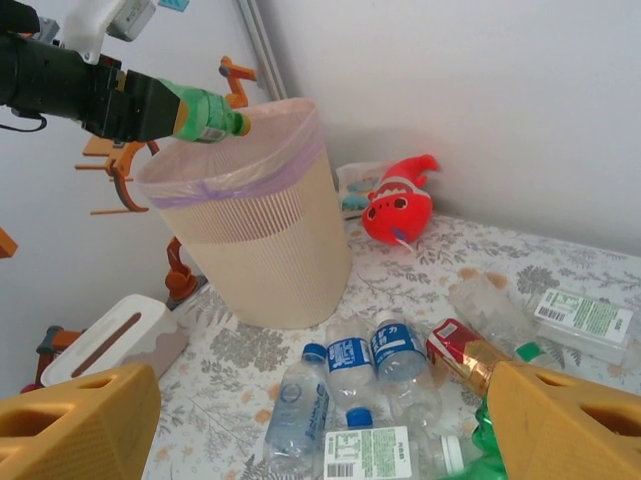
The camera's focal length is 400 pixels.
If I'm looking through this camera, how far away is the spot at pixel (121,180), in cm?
72.1 cm

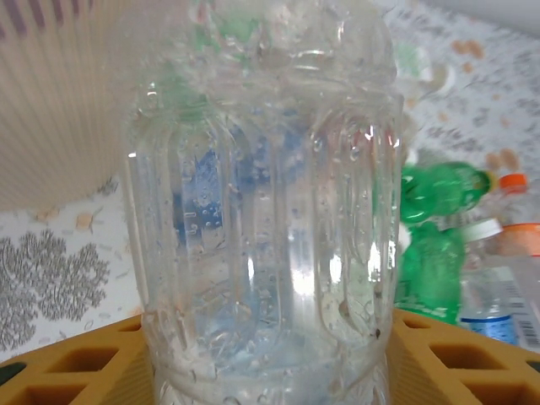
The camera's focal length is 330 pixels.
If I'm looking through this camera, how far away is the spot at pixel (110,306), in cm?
26.0 cm

